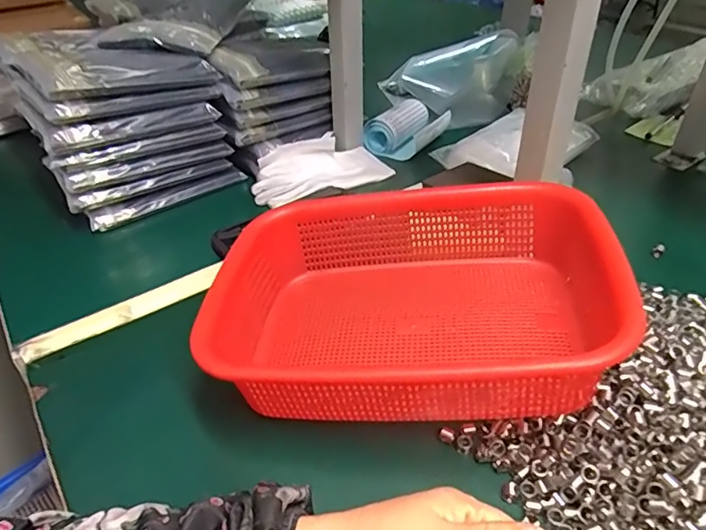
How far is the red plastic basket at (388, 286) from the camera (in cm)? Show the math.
Endpoints: (191, 332), (645, 312)
Physical span ≈ 34.5 cm
Span in pixels = √((645 − 191)² + (332 − 312)²) = 454 px
Focal length ≈ 530 px
Distance = focal length × physical span / span in pixels = 530 × 34.5 / 454 = 40.3 cm
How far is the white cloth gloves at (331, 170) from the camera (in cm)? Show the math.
Endpoints: (255, 203), (392, 169)
Physical span ≈ 17.7 cm
Span in pixels = √((392 − 255)² + (203 − 169)²) = 141 px
Distance = focal length × physical span / span in pixels = 530 × 17.7 / 141 = 66.5 cm
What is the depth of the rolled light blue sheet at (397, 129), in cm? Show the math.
Endpoints: (374, 154), (448, 110)
Physical span ≈ 12.0 cm
Span in pixels = √((448 − 374)² + (154 − 110)²) = 86 px
Distance = focal length × physical span / span in pixels = 530 × 12.0 / 86 = 74.0 cm
